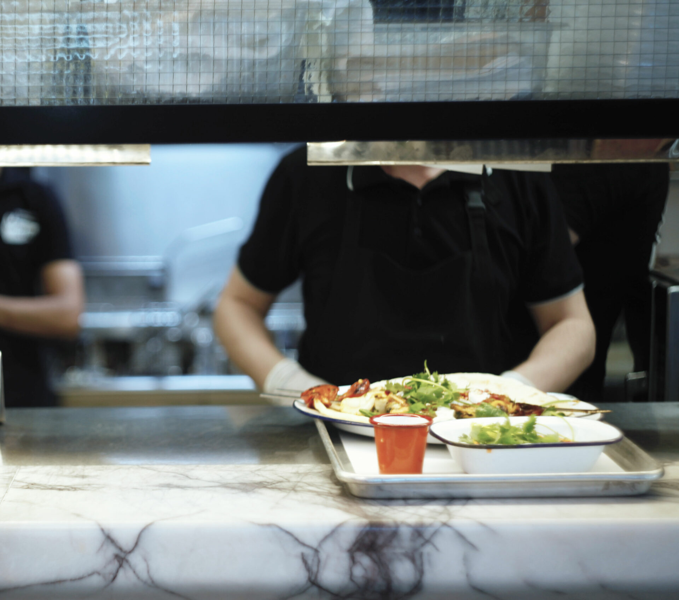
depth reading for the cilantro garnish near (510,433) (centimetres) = 93.1
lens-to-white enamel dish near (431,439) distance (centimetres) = 102.3
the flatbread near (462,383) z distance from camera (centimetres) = 115.6
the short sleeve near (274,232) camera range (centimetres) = 152.0
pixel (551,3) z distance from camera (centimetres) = 97.0
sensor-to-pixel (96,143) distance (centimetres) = 97.8
